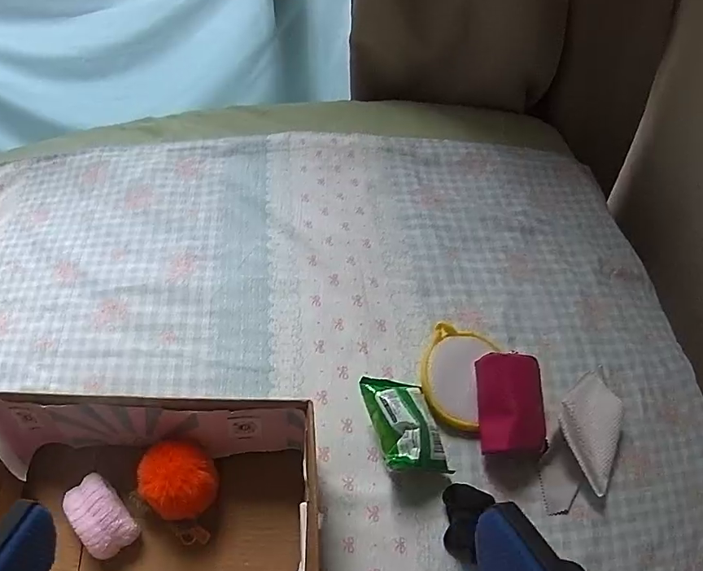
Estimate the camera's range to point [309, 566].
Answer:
About 320 mm from the camera.
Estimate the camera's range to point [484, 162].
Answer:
About 758 mm from the camera.
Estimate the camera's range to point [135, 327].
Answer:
About 548 mm from the camera.
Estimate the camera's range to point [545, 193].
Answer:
About 724 mm from the camera.
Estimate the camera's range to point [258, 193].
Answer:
About 691 mm from the camera.
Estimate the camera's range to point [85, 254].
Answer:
About 617 mm from the camera.
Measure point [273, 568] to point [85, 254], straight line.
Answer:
Straight line: 481 mm.
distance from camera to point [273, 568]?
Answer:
Its depth is about 390 mm.
